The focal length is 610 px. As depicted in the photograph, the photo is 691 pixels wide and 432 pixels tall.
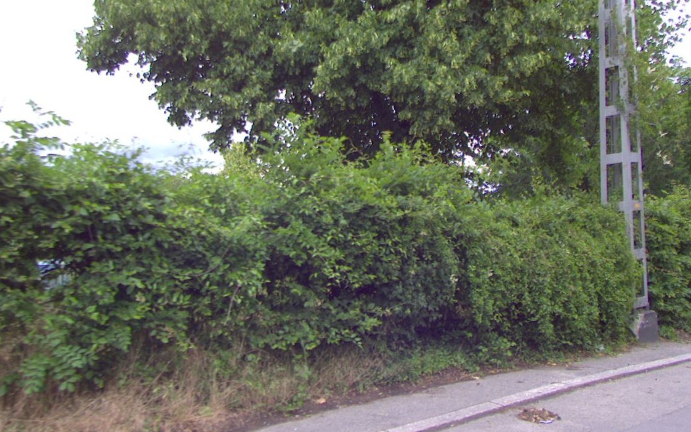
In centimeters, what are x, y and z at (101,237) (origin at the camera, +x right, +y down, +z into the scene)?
(-170, 14, 412)

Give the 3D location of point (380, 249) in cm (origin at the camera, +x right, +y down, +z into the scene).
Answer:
(32, 31, 579)

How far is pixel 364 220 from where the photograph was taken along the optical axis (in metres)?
5.58

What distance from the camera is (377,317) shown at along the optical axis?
595 centimetres

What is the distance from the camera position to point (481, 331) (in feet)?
22.9

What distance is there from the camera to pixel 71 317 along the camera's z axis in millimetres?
4047

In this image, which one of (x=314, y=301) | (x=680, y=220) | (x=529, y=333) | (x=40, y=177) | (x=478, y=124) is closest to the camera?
(x=40, y=177)

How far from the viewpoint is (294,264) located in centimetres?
584

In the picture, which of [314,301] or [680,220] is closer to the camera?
[314,301]

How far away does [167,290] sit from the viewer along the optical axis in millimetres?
4392

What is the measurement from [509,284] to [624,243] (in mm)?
2466

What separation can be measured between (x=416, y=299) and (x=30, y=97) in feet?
12.6

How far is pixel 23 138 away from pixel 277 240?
2150 millimetres

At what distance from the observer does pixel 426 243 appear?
613 centimetres

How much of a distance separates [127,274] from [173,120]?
671 cm

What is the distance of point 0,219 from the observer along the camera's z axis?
3.58 m

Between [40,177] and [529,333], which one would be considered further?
[529,333]

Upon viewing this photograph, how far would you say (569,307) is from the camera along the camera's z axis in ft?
24.4

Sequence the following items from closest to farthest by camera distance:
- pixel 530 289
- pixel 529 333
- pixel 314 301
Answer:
1. pixel 314 301
2. pixel 530 289
3. pixel 529 333

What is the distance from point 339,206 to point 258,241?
0.89 metres

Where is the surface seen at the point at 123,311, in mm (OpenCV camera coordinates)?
(-1542, 638, 4096)

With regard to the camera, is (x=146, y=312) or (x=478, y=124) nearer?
(x=146, y=312)

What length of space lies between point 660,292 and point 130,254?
833 cm
